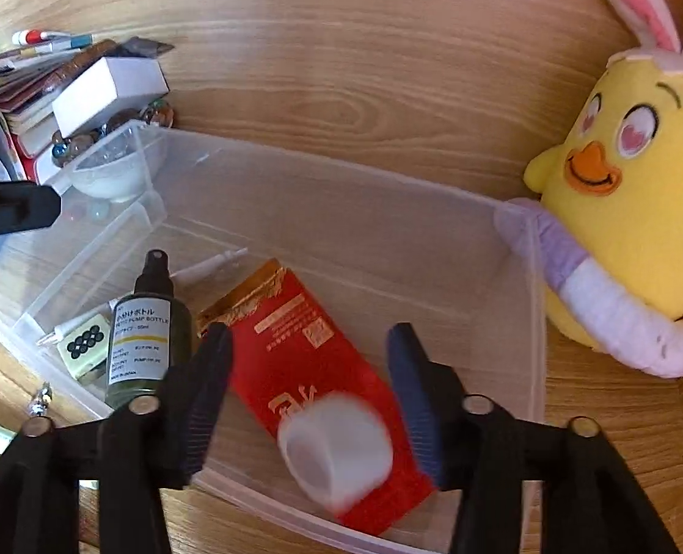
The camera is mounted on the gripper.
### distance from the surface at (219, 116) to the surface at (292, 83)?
2.9 in

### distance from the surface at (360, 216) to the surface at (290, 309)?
2.8 in

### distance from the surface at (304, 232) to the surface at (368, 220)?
1.8 in

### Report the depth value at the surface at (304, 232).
9.3 in

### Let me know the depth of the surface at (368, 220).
8.3 in

